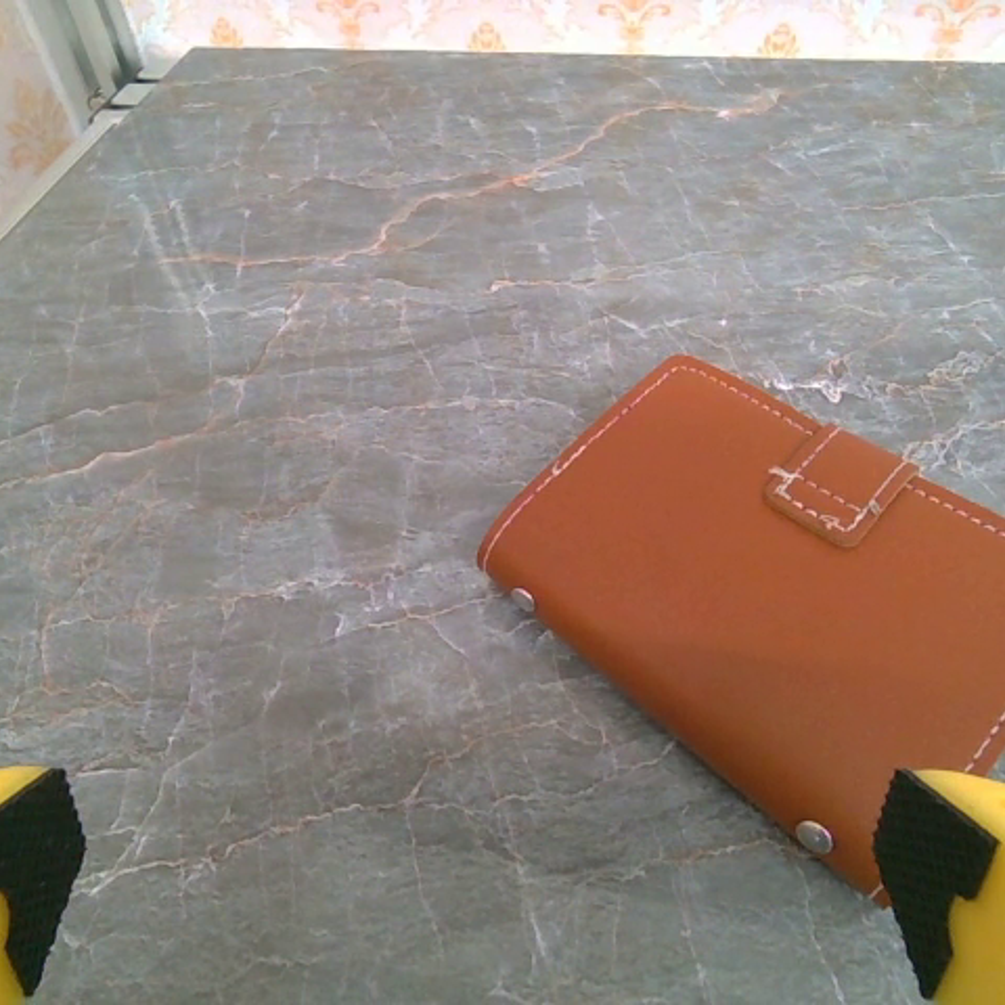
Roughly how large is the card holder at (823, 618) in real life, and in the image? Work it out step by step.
Real size ≈ 10.3 cm
Opposite edges: (591, 426), (1001, 747)
Size in pixels = √((1001 − 591)² + (747 − 426)²) = 521 px
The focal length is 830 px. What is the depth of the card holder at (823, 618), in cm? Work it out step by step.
Distance = focal length × real size / size in pixels = 830 × 10.3 / 521 = 16.4 cm
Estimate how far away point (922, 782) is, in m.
0.09
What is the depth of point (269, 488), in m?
0.23
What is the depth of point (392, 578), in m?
0.20
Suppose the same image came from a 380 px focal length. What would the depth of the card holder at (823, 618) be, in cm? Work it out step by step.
Distance = focal length × real size / size in pixels = 380 × 10.3 / 521 = 7.5 cm
